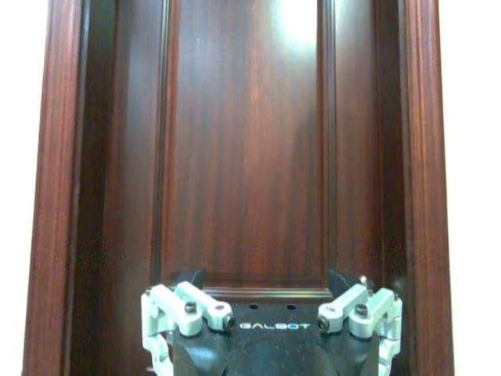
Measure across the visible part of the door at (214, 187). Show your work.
Actual size: about 81.0 cm
Edges: (37, 187), (444, 187)
Apparent size = 444 - 37 = 407 px
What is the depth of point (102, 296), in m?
0.58
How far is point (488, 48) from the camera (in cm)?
55.6
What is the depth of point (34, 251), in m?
0.50
